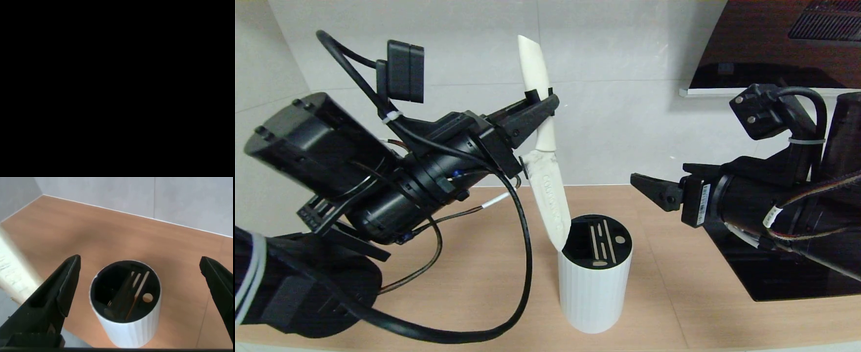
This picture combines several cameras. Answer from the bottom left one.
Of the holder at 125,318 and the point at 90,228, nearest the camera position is the holder at 125,318.
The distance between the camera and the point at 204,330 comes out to 16.7 inches.
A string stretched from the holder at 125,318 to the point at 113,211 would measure 26.2 inches.
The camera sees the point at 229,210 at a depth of 20.5 inches.
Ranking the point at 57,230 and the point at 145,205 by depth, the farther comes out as the point at 57,230.
